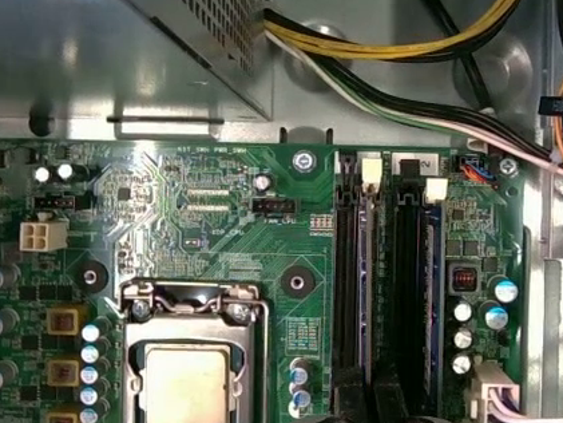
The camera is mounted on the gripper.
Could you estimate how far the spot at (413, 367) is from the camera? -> approximately 17.6 cm
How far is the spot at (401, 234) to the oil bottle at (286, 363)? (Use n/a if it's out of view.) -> n/a
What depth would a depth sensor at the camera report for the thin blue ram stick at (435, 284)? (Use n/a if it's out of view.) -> approximately 16.3 cm
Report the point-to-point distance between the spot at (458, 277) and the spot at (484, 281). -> approximately 1.1 cm
